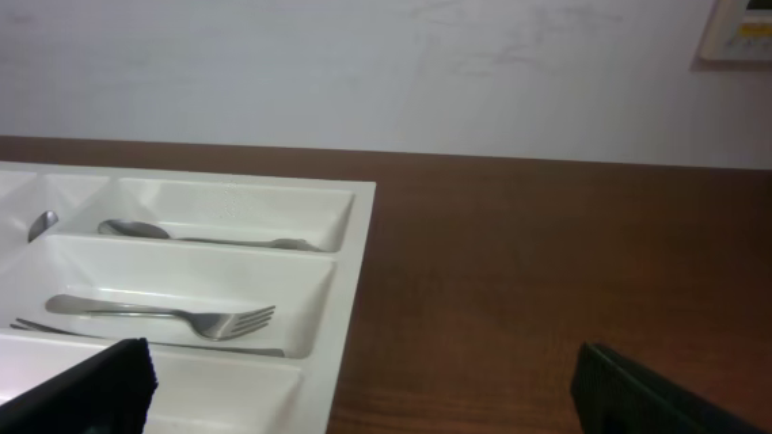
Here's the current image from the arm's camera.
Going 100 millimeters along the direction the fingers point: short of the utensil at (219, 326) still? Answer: yep
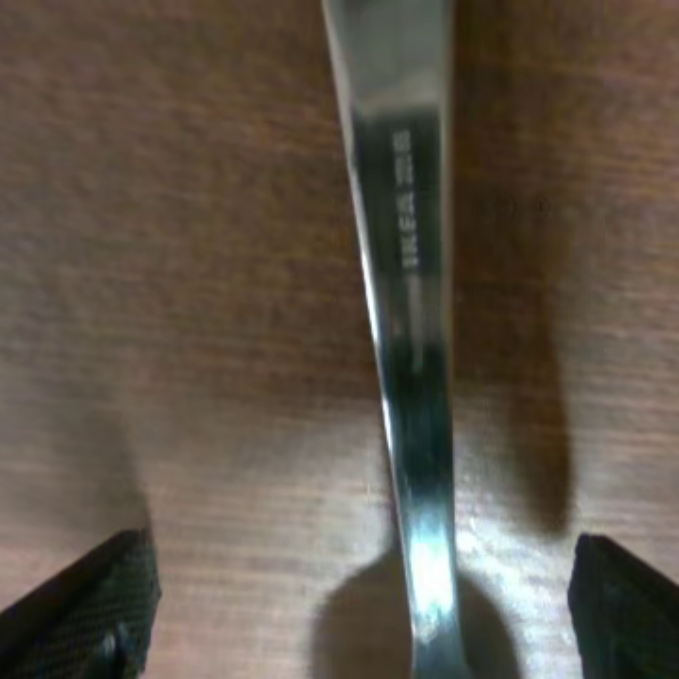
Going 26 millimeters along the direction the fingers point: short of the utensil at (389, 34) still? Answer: nope
